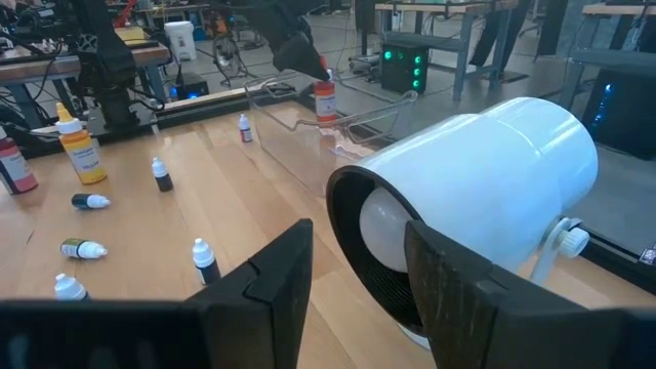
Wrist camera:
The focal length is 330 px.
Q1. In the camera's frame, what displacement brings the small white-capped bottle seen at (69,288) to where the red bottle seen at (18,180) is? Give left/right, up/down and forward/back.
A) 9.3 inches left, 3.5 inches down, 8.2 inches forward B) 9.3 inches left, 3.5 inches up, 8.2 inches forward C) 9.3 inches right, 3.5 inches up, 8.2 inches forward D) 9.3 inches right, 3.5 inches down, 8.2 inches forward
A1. B) 9.3 inches left, 3.5 inches up, 8.2 inches forward

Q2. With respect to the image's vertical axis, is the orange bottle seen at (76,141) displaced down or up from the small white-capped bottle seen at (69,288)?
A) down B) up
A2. B) up

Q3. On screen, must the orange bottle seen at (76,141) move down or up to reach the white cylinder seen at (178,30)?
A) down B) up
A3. B) up

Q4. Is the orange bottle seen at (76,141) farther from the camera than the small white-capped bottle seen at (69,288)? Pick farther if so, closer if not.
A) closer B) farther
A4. B) farther

